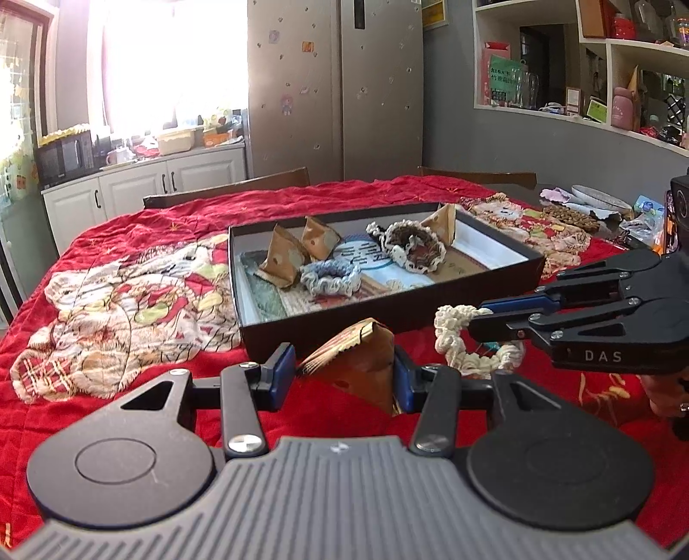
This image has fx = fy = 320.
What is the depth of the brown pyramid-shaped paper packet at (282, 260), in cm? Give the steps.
Actual size ≈ 5.5 cm
Edges: (271, 282), (295, 238)
Size in the image = √((295 - 271)² + (282 - 238)²) = 50 px
Depth = focal length · actual size / size in the image = 320 · 5.5 / 50 = 35.2 cm
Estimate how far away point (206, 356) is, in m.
0.24
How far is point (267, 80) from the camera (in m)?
1.23
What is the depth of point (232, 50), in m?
1.70
